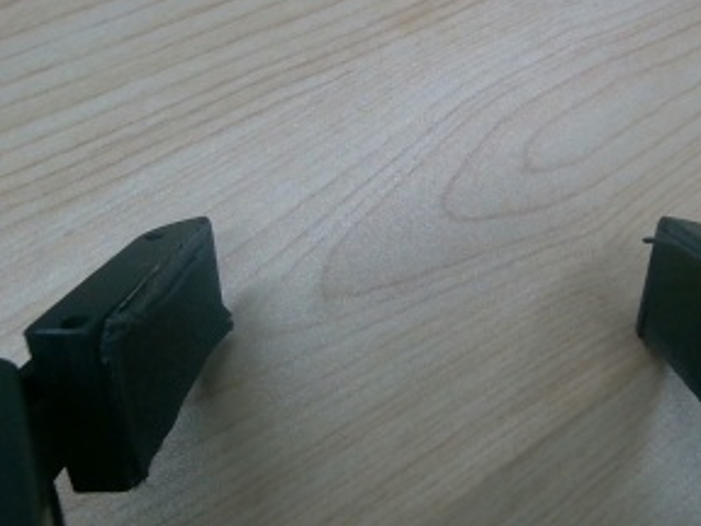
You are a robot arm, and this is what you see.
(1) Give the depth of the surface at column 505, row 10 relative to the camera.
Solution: 13.1 cm
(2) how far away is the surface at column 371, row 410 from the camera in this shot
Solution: 9.3 cm
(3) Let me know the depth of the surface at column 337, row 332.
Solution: 9.9 cm
